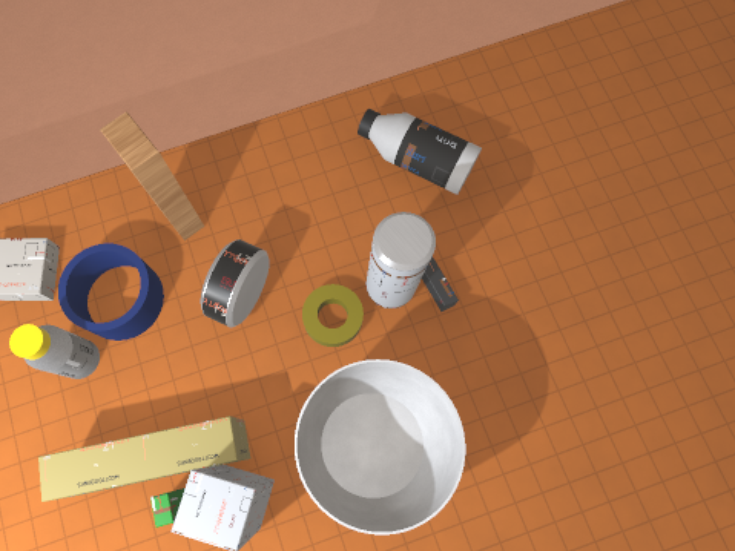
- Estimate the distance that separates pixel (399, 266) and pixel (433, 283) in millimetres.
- 121 mm
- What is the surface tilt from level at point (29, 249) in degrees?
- 0°
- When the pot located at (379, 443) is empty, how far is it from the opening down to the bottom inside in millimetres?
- 101 mm
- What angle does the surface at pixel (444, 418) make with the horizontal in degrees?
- 85°
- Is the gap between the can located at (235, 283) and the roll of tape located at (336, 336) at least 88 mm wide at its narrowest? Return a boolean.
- false
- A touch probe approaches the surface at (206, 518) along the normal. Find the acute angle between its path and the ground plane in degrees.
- 90°
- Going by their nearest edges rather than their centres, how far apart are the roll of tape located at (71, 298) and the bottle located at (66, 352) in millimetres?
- 9 mm
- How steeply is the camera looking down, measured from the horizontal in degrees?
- 72°
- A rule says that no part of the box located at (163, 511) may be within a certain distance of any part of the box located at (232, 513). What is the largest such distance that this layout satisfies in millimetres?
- 17 mm
